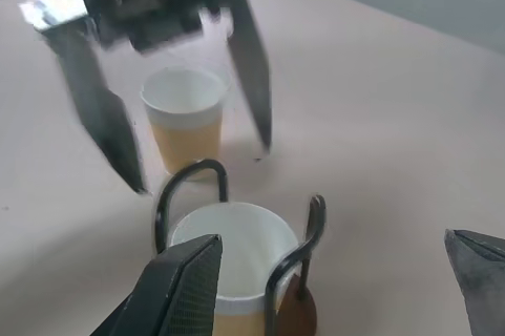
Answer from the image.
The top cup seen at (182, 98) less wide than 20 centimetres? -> Yep
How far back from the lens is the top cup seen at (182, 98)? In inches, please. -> 14.7 inches
